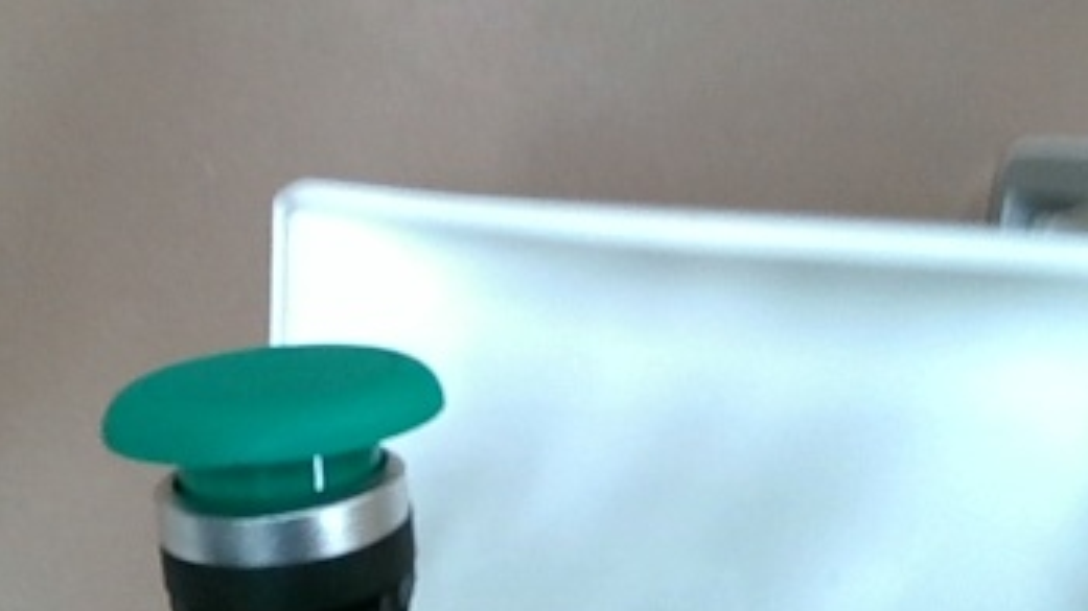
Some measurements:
What's the depth of the button in this frame?
(a) 0.28 meters
(b) 0.13 meters
(c) 0.06 meters
=> (b)
Roughly how long would you say the button is?
(a) 0.04 meters
(b) 0.02 meters
=> (a)
